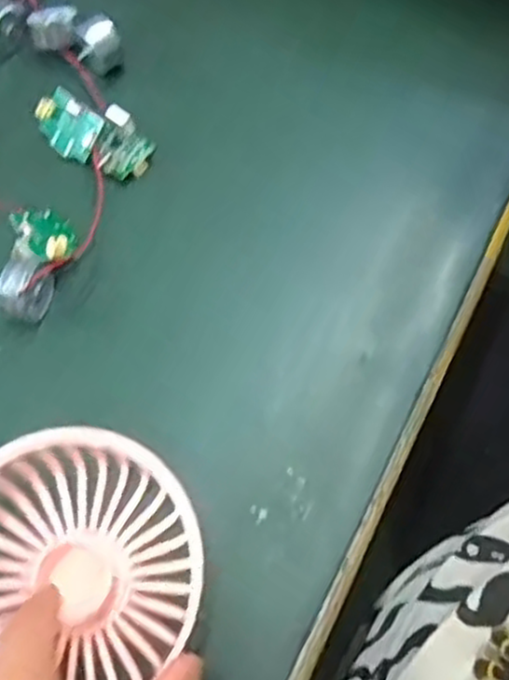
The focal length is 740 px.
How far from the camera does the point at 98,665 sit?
0.833ft

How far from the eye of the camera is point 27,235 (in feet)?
0.98

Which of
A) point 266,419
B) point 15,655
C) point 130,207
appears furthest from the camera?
point 130,207

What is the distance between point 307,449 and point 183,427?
0.05 m

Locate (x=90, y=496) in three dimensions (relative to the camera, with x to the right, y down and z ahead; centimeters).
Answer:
(-6.0, 5.7, 27.5)

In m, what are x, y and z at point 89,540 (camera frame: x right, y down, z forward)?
(-0.060, 0.072, 0.271)

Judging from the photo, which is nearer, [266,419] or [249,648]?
[249,648]

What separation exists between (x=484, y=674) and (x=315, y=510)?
0.335 ft

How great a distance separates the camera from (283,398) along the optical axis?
0.28 meters

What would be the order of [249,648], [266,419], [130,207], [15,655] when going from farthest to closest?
[130,207], [266,419], [249,648], [15,655]

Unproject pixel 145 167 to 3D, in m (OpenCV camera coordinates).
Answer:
(-0.049, -0.078, 0.327)

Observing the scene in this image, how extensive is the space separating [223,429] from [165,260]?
0.08 meters

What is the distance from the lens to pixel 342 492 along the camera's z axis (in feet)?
0.90

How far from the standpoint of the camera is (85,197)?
0.32 m

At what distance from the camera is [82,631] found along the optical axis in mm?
259

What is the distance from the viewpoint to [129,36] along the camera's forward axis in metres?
0.36

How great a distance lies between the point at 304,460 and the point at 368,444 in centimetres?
2.5

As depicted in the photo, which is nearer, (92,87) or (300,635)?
(300,635)

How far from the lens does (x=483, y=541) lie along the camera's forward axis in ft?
1.18

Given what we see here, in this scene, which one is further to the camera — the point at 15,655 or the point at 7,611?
the point at 7,611

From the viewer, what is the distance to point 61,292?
1.009ft

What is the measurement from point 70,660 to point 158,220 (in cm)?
17.5

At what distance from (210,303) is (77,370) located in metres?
0.06
